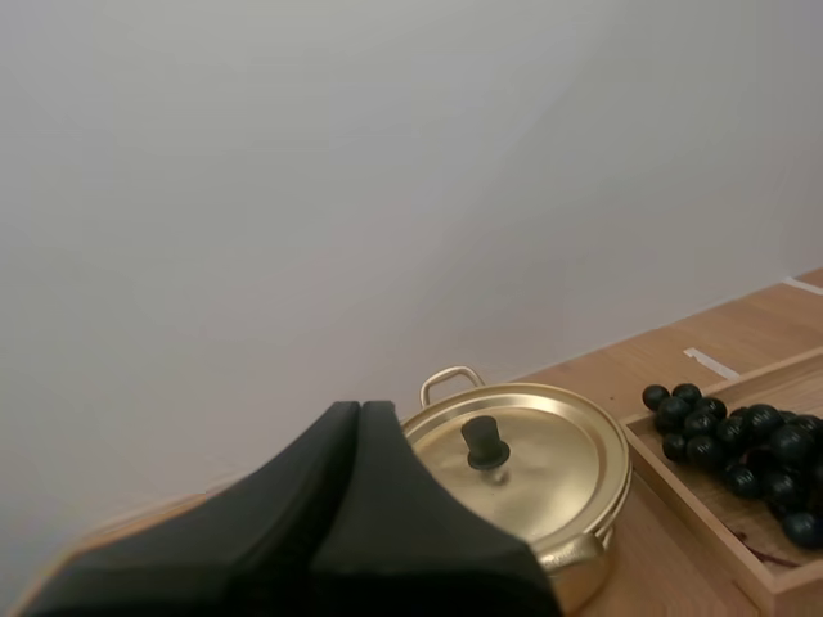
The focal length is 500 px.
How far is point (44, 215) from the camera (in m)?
0.410
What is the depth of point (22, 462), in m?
0.481
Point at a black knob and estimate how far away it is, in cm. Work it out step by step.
Location: (490, 453)
Edges: (480, 416), (491, 468)
Size in pixels = √((491 − 480)² + (468 − 416)²) = 53 px
Real size ≈ 3.2 cm
Distance = focal length × real size ÷ size in pixels = 500 × 3.2 ÷ 53 = 30.2 cm
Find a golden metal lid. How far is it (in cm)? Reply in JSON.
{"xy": [558, 487], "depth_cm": 28.8}
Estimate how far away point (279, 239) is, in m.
0.452
